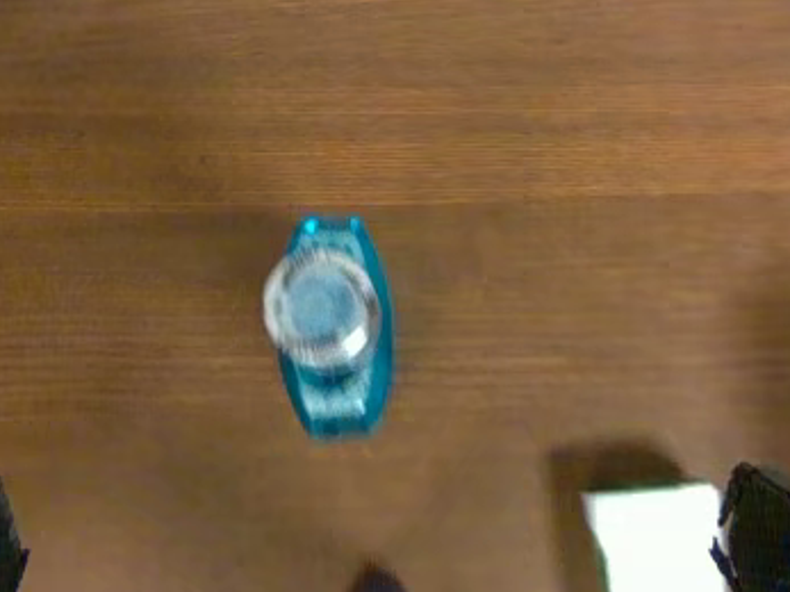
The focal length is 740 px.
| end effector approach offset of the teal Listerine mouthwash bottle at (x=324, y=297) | 10.9 cm. |
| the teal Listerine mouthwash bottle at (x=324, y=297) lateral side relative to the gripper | Left. |
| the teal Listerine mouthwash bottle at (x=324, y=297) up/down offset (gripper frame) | Down: 3.1 cm. |
